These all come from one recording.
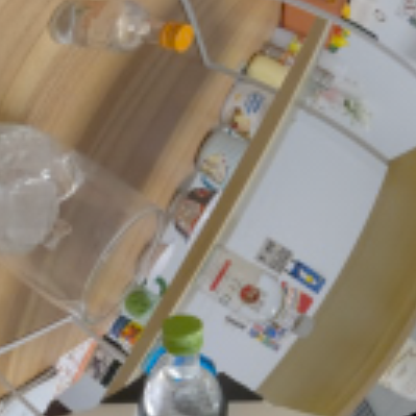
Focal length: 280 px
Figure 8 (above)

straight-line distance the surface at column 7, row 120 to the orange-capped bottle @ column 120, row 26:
10 centimeters
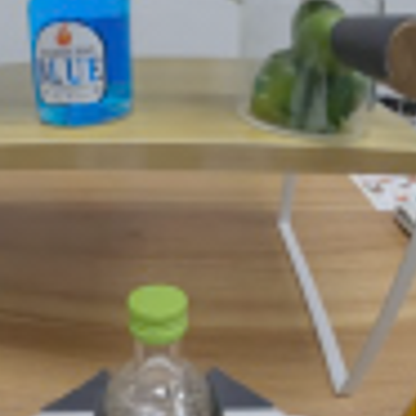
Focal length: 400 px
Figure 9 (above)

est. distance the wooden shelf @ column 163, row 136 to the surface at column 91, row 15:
5 centimeters
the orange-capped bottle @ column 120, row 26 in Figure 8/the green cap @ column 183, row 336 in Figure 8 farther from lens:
The orange-capped bottle
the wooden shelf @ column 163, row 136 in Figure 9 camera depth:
13 centimeters
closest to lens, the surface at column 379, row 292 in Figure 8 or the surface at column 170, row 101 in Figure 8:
The surface at column 379, row 292 in Figure 8
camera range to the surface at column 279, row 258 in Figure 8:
193 centimeters
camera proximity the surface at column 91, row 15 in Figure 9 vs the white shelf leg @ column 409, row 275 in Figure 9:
The surface at column 91, row 15 in Figure 9
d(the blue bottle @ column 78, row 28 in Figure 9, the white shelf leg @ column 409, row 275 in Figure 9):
17 centimeters
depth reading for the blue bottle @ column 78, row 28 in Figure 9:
12 centimeters
